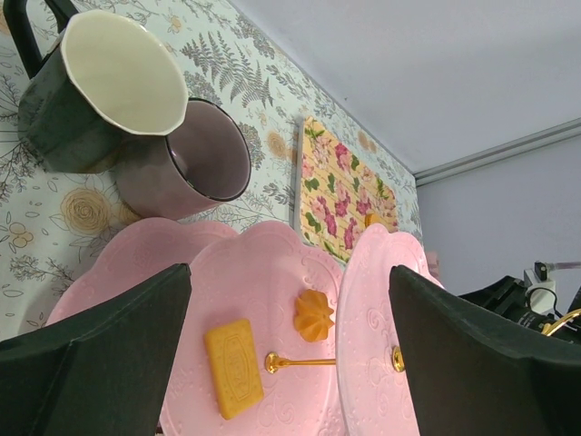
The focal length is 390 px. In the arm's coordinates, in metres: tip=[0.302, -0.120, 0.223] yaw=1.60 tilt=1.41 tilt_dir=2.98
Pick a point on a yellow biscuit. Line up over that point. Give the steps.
Yellow biscuit: pixel (228, 340)
Spot straight below the gripper: (60, 333)
Error right in the image: about 0.061 m
Error up in the image: about -0.008 m
Image right, in the arm's axes = (cos(yaw), sin(yaw)) = (cos(1.60), sin(1.60)) = (-0.029, 1.000)
Image up, in the arm's axes = (-sin(yaw), cos(yaw)) = (-1.000, -0.029)
Move = error right * image right + error up * image up = 0.061 * (-0.029, 1.000) + (-0.008) * (-1.000, -0.029) = (0.006, 0.061) m
Target = tip + move = (0.302, -0.120) + (0.006, 0.061) = (0.308, -0.059) m
Length of the move = sqrt(0.006^2 + 0.061^2) = 0.061 m
Lined up before moving (within 0.02 m)? 0.061 >= 0.02, so no
